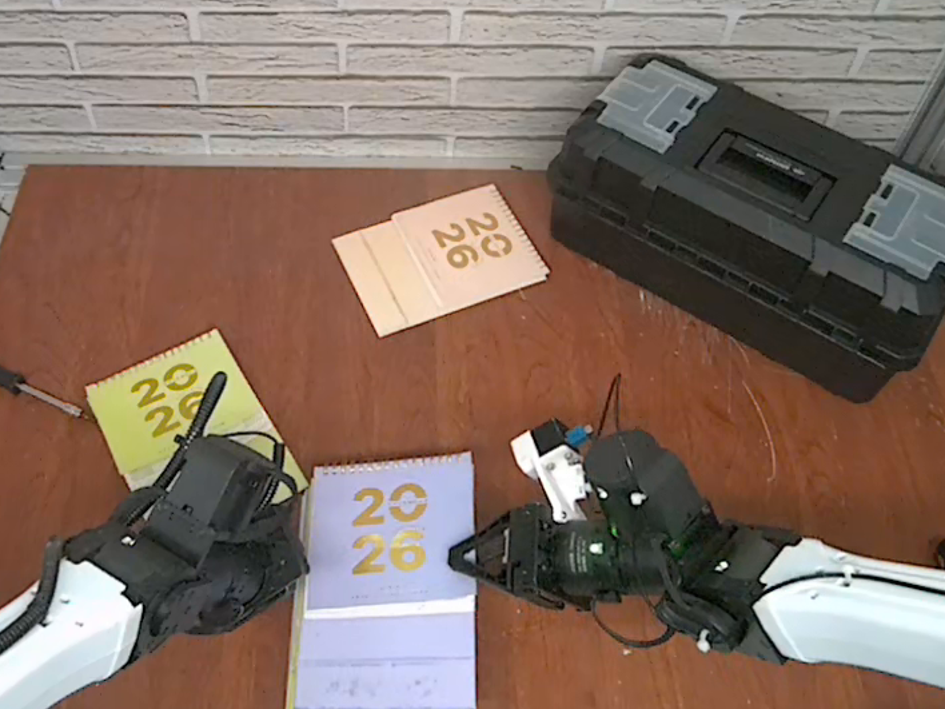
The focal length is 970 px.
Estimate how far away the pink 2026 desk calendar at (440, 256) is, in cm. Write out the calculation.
Edge pixels: (355, 285), (524, 226)
True size ≈ 21.5 cm
Size in the image = √((524 - 355)² + (285 - 226)²) = 179 px
Distance from the camera = focal length · true size / size in the image = 970 · 21.5 / 179 = 116.5 cm
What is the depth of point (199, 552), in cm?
67.0
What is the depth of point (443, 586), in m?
0.82
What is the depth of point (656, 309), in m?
1.09
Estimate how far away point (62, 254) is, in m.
1.15
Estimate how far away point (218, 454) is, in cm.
68.2
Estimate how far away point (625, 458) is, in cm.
69.0
